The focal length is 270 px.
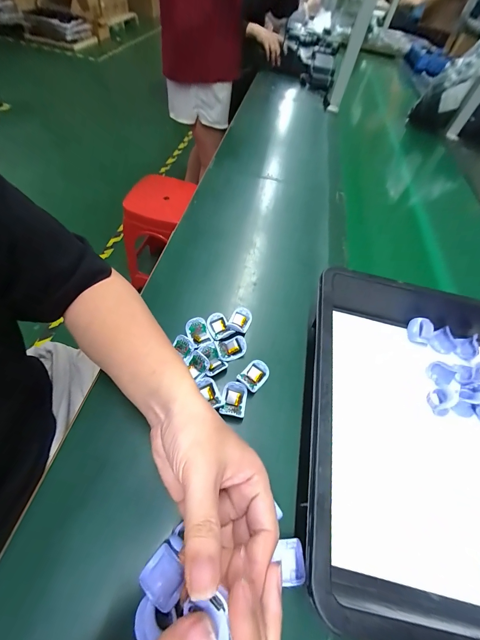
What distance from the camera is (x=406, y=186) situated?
101.2 cm

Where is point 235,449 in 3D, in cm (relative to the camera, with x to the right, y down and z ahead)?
(-0.4, 10.6, 22.0)

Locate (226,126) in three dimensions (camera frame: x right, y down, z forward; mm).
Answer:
(-54, -746, 1030)

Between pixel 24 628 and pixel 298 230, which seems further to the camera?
pixel 298 230

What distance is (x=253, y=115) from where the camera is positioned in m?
0.93

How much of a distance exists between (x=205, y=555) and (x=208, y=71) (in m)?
1.20

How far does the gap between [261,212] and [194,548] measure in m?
0.61

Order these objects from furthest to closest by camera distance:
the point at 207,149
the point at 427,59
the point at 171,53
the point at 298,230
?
the point at 427,59, the point at 207,149, the point at 171,53, the point at 298,230

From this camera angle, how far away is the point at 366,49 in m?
1.54

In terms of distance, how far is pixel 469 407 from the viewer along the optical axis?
1.181 feet

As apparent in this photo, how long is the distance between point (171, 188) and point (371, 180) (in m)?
0.78

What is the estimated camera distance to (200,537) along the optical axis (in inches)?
6.43

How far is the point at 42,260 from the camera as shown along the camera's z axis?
286 mm

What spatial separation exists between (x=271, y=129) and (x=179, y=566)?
1129mm

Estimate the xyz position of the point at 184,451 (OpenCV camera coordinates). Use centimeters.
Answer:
(-4.1, 9.8, 19.9)

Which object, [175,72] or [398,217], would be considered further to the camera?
[398,217]

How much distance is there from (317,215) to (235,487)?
0.59m

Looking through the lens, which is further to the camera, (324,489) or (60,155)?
(60,155)

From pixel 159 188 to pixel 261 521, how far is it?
3.517 feet

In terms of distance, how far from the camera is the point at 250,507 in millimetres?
207

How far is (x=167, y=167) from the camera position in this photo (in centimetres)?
196.5

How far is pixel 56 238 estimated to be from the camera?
11.28 inches

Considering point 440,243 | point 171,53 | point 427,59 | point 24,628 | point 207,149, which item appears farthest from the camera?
point 427,59
